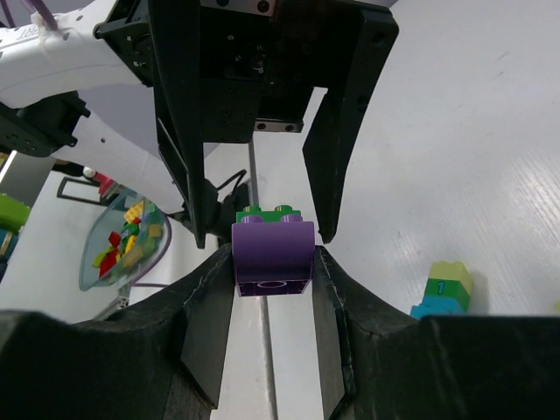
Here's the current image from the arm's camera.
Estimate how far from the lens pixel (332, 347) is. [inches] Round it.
The depth is 3 in.

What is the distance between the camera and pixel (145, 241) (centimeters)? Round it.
Depth: 88 cm.

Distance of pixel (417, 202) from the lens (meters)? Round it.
That's 0.43 m.

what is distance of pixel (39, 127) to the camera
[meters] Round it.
Around 0.40 m.

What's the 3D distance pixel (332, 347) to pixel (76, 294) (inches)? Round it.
Best guess: 97 in.

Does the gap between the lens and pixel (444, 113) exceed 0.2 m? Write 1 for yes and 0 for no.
1

